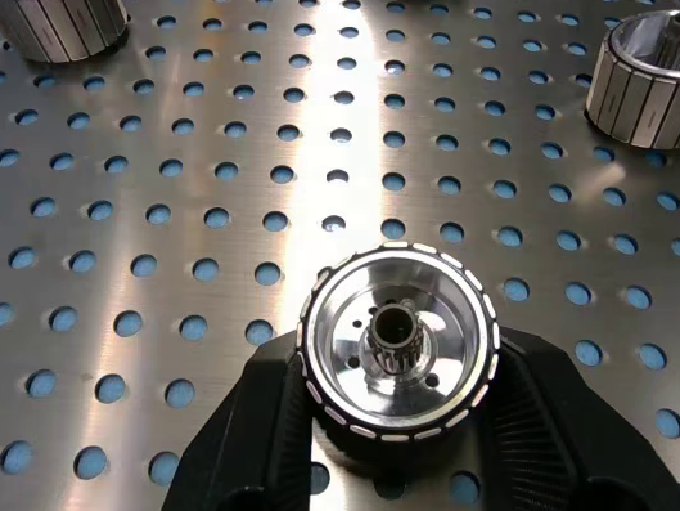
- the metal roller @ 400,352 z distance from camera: 9.1 cm.
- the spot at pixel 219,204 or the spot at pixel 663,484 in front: The spot at pixel 663,484.
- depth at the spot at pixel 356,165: 14.3 cm.
